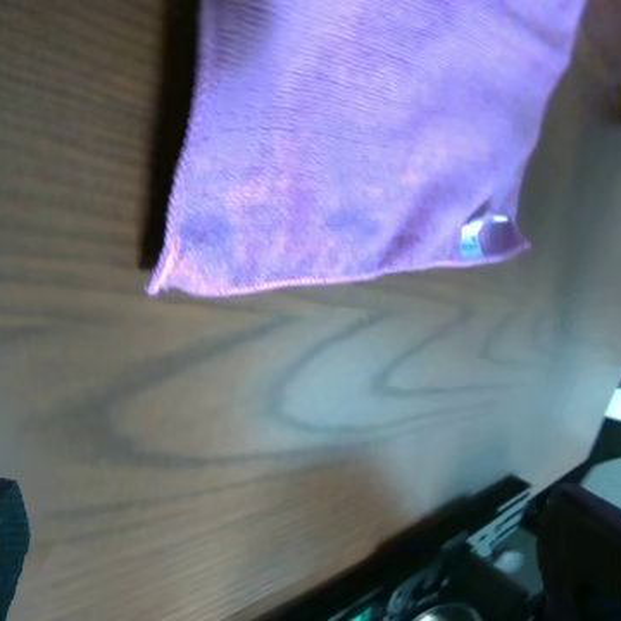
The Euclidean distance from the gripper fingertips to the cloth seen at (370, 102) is 20.6 cm.
